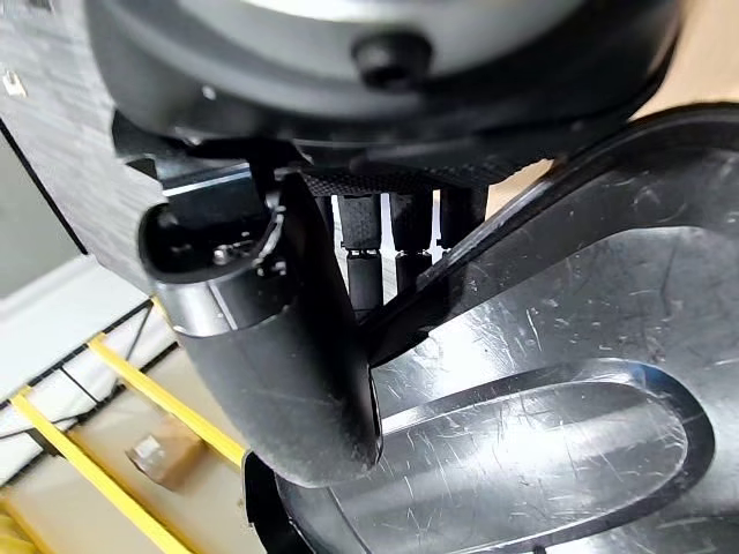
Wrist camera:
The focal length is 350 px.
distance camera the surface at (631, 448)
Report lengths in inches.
4.0 in
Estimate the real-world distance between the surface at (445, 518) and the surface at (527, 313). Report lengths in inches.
4.0 in
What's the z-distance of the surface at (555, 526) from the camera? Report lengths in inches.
4.8 in
